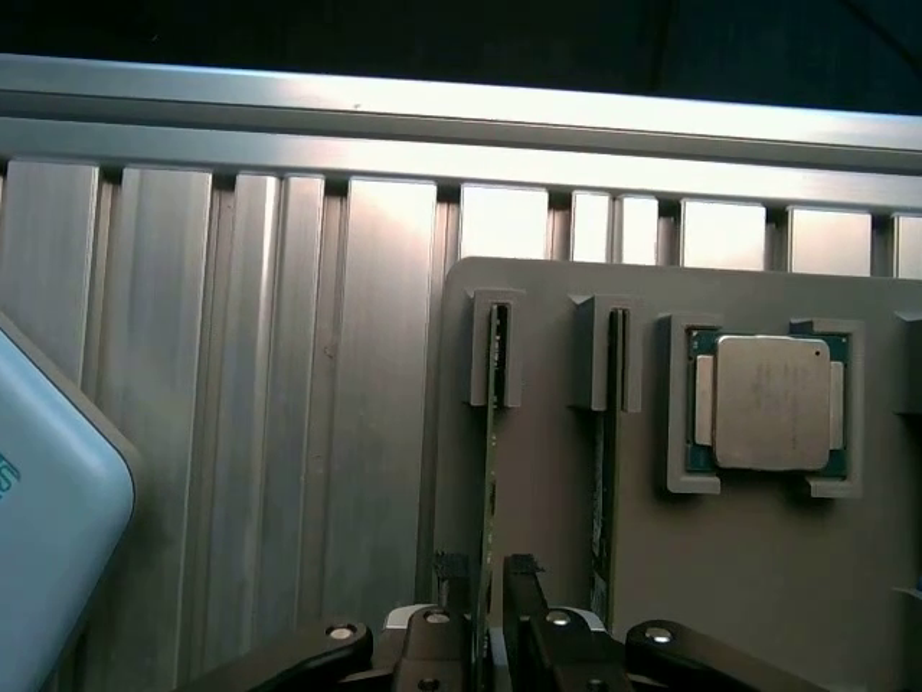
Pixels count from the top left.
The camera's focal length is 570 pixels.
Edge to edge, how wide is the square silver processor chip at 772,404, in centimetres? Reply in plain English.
The physical width of the square silver processor chip at 772,404 comes out to 3.7 cm.
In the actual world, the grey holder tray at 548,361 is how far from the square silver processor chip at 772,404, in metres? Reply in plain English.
The estimated distance from the square silver processor chip at 772,404 to the grey holder tray at 548,361 is 0.072 m.
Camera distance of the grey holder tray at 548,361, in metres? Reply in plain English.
Along the camera's viewing axis, the grey holder tray at 548,361 is 0.193 m out.
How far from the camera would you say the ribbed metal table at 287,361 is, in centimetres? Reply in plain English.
From the lens, the ribbed metal table at 287,361 is about 19.9 cm away.
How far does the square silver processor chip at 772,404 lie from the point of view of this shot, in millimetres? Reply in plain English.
The square silver processor chip at 772,404 appears at a camera distance of 179 mm.
